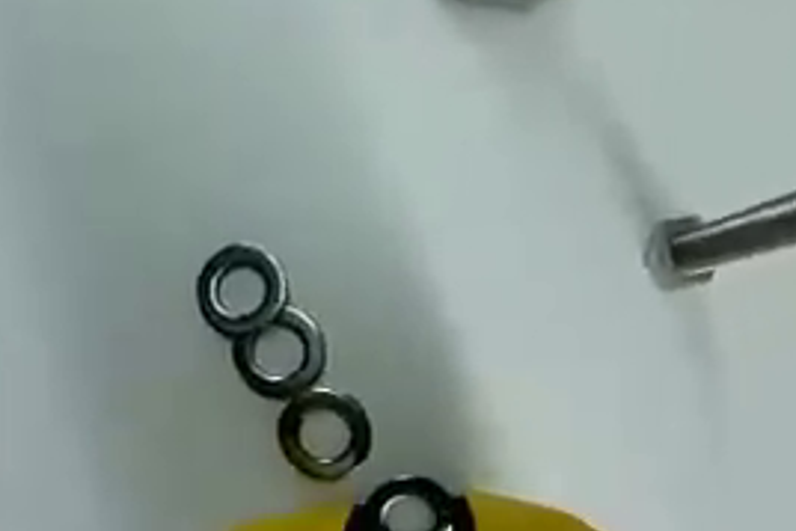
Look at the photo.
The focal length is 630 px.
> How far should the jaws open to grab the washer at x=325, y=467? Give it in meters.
0.019 meters.
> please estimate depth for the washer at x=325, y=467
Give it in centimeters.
12.4 centimeters.
